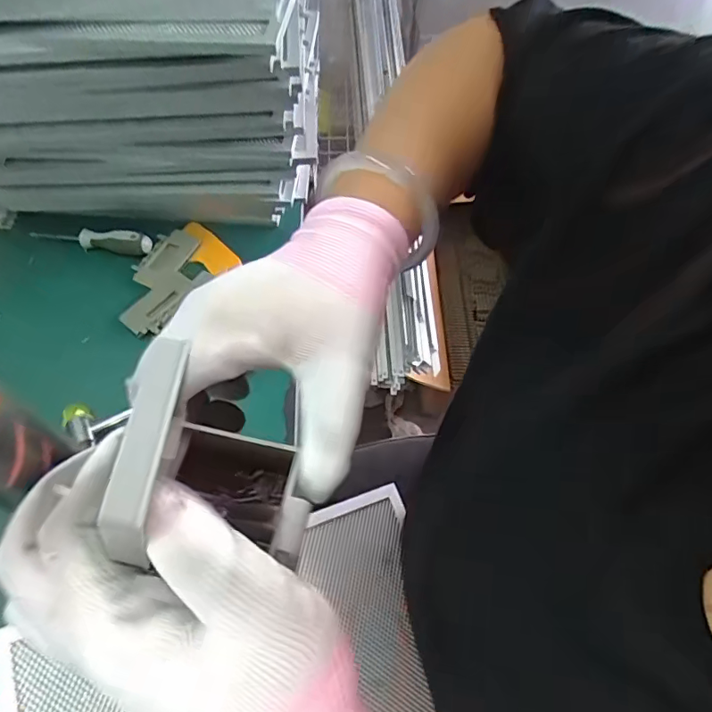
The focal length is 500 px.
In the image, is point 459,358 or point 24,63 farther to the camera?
point 459,358

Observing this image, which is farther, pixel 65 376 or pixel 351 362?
pixel 65 376

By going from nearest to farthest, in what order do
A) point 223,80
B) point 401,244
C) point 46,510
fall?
point 46,510, point 401,244, point 223,80

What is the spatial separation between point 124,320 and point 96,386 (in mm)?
136

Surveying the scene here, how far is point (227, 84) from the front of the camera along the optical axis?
0.415 meters

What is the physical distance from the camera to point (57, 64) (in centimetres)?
40.3

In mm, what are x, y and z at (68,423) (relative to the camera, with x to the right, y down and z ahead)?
(-282, 66, 490)

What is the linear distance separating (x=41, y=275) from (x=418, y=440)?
521 mm

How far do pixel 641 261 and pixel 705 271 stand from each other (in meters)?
0.035

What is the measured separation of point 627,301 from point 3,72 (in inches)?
20.15

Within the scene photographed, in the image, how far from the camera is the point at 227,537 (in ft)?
0.489

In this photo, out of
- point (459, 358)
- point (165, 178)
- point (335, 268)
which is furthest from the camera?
point (459, 358)

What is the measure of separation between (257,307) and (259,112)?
1.023ft

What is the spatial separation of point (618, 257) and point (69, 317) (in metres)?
0.584

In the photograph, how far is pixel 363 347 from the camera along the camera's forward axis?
219 mm

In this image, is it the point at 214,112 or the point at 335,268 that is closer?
the point at 335,268

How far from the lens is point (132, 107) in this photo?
44.2 centimetres

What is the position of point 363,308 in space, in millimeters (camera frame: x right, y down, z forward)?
(3, -21, 225)

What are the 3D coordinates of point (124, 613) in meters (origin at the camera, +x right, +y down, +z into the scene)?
(-0.070, 0.078, 0.151)

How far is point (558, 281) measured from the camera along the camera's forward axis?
0.296 metres

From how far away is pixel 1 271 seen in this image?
1.961ft

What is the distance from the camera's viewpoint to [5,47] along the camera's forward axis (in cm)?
39.7

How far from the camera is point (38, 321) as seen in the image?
594mm
